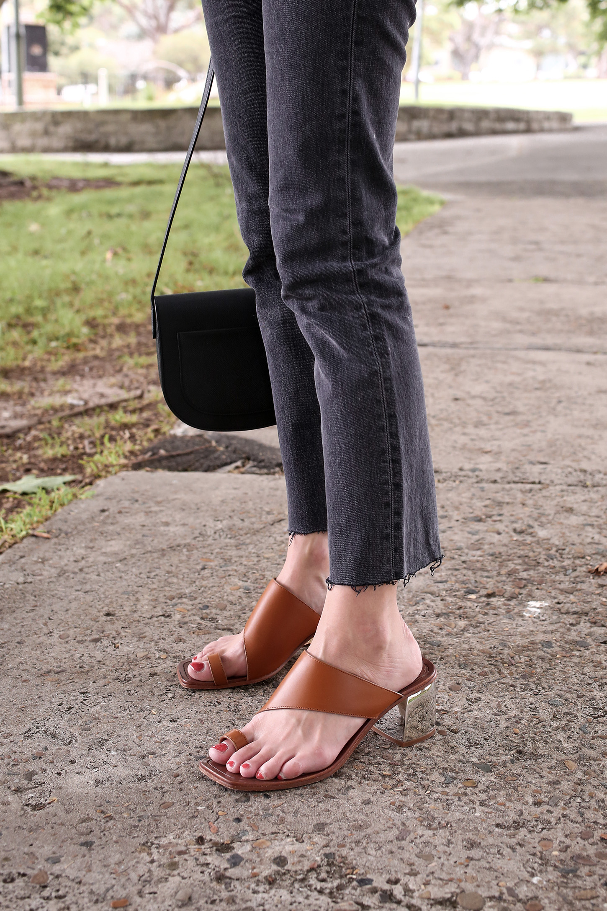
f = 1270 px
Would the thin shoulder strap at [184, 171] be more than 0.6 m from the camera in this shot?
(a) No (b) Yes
(b) Yes
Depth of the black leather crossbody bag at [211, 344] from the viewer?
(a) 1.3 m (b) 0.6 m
(a) 1.3 m
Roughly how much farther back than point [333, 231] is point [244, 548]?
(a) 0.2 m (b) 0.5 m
(b) 0.5 m
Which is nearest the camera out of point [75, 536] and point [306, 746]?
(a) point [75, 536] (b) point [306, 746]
(b) point [306, 746]
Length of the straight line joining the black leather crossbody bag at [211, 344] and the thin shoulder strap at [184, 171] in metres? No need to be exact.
0.2 m
